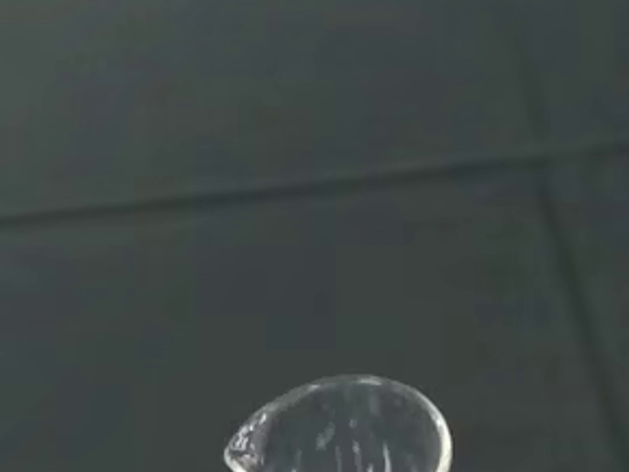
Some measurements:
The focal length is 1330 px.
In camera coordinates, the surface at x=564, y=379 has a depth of 56.9 centimetres.
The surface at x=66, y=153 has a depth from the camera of 74.8 centimetres.
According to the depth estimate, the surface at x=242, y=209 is 68.9 centimetres from the camera.
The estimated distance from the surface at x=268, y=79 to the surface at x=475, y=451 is 31.4 centimetres.
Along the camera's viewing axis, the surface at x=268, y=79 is 78.3 centimetres out.
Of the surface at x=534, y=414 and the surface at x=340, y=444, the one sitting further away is the surface at x=534, y=414.
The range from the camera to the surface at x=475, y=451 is 54.3 centimetres.
